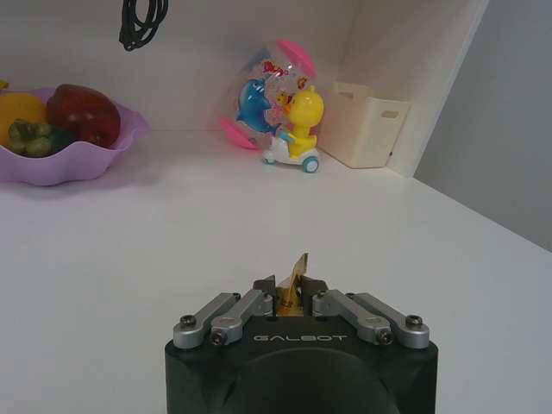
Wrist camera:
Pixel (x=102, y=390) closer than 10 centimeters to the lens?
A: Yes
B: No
B
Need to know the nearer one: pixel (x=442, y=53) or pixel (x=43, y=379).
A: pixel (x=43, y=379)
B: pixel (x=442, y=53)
A
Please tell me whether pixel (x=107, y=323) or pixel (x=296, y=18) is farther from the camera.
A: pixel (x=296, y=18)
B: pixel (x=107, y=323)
A
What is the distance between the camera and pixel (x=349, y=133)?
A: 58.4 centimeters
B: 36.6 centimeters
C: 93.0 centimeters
A
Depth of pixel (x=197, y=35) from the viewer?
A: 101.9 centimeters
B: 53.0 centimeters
B
